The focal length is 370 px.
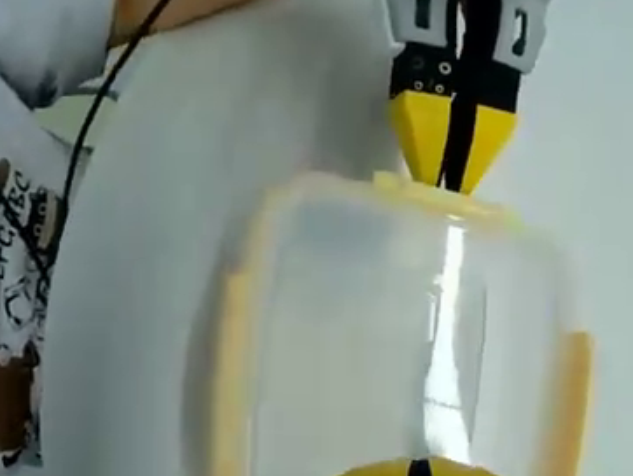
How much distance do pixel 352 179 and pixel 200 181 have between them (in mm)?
93

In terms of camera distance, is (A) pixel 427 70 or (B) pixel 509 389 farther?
(B) pixel 509 389

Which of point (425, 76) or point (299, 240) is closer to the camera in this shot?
point (425, 76)

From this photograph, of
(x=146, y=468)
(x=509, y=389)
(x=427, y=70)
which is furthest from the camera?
(x=509, y=389)

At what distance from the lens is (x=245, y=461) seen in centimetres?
17.5

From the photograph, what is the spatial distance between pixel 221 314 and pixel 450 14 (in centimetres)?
18.6

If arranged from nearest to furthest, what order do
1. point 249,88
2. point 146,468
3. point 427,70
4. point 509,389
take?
point 427,70 < point 146,468 < point 509,389 < point 249,88

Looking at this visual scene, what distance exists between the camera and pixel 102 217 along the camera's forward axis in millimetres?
207

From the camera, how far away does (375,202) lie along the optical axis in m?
0.22

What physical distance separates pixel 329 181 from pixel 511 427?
0.19 m

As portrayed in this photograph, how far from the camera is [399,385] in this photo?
0.19m

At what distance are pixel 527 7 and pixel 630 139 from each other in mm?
246

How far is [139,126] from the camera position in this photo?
0.23m

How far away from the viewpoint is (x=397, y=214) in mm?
218

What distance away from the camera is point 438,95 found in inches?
5.63

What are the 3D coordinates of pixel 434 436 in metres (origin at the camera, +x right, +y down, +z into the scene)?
(0.064, 0.114, 0.182)

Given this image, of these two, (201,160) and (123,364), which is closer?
(123,364)

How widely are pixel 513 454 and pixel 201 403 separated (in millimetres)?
193

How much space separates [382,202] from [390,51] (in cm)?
12.8

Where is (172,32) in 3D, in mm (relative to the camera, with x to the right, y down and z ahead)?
(-127, -167, 251)

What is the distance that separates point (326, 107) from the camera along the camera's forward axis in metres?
0.24

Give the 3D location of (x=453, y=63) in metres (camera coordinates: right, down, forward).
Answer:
(0.053, -0.078, 0.140)

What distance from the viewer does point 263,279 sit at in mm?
203
